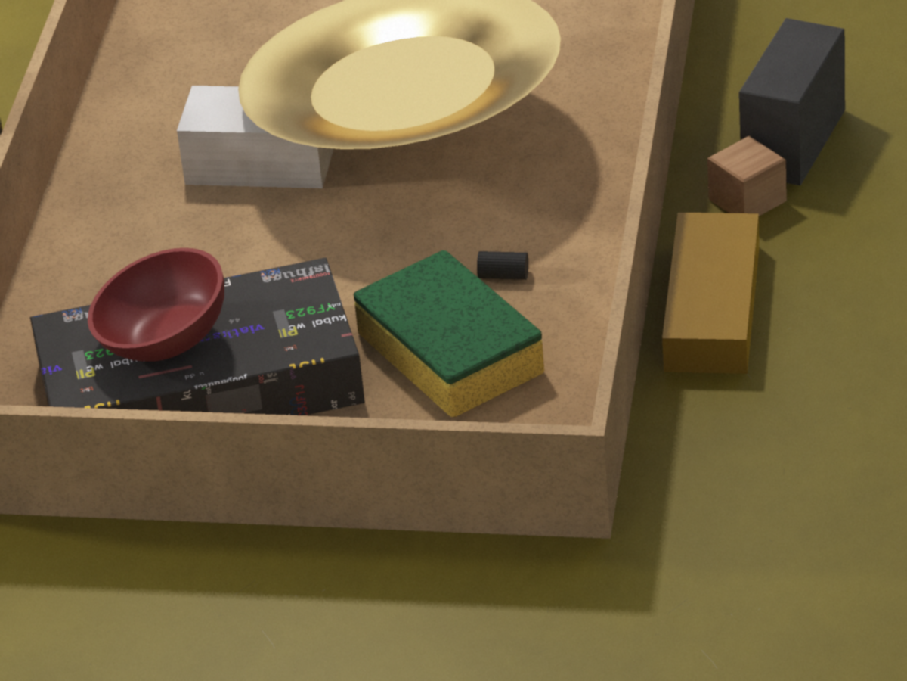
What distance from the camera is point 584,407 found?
6.773 feet

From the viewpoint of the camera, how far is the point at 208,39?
2385 mm

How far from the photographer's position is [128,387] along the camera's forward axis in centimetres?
205.0

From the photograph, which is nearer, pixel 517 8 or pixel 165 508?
pixel 165 508

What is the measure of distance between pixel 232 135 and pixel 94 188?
0.101 meters

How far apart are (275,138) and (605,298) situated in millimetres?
241

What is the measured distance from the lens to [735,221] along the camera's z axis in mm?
2153

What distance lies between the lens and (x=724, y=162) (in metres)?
2.185

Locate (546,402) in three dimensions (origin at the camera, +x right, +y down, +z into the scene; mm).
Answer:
(54, 36, 2070)

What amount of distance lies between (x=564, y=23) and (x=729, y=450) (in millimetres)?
443

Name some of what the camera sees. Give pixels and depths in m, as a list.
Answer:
- bowl (159, 305): 2.093 m
- plate (397, 69): 2.254 m

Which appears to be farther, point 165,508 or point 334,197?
point 334,197

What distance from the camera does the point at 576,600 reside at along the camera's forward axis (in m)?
1.944

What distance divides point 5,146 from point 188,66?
0.213 meters

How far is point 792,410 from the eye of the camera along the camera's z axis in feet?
6.736

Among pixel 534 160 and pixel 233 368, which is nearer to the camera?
pixel 233 368

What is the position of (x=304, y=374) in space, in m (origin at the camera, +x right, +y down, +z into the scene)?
(-0.085, 0.020, 2.058)

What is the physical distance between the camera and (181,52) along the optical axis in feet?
7.795
